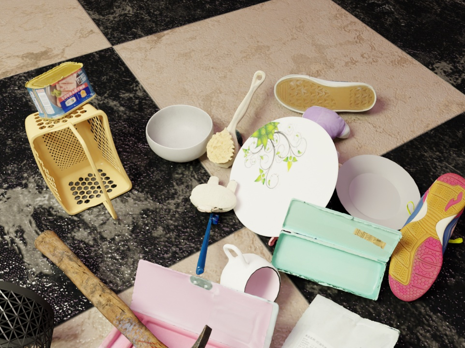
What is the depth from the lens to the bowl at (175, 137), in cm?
91.5
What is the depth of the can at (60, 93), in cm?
73.9
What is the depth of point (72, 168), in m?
0.713
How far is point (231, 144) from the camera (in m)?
0.910
